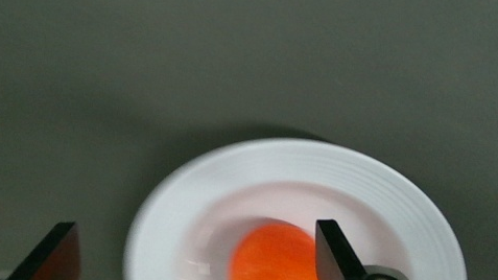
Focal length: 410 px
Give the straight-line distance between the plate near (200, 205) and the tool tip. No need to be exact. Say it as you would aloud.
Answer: Ten centimetres.
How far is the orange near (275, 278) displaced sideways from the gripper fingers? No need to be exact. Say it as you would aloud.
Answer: Right by four centimetres.
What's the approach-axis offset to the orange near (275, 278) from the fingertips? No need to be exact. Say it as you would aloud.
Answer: Eight centimetres.
